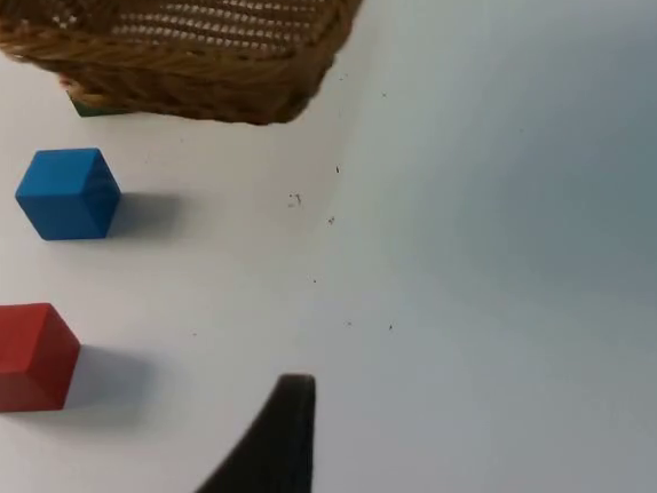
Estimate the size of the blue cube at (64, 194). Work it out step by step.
True size ≈ 7.6 cm
Edges: (16, 196), (119, 192)
Size in pixels = √((119 − 16)² + (196 − 192)²) = 103 px
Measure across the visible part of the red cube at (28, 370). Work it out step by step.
True size ≈ 6.6 cm
Edges: (28, 304), (28, 410)
Size in pixels = 410 − 304 = 106 px
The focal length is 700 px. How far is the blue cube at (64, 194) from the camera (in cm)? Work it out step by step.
Depth = focal length × true size / size in pixels = 700 × 7.6 / 103 = 51.7 cm
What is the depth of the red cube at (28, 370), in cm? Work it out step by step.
Depth = focal length × true size / size in pixels = 700 × 6.6 / 106 = 43.6 cm
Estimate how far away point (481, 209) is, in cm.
51.7
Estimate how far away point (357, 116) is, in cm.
60.3
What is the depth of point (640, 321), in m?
0.443
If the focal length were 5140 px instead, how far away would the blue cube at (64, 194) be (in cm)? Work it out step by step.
Depth = focal length × true size / size in pixels = 5140 × 7.6 / 103 = 379.3 cm
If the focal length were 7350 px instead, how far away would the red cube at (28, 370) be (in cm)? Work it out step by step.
Depth = focal length × true size / size in pixels = 7350 × 6.6 / 106 = 457.6 cm
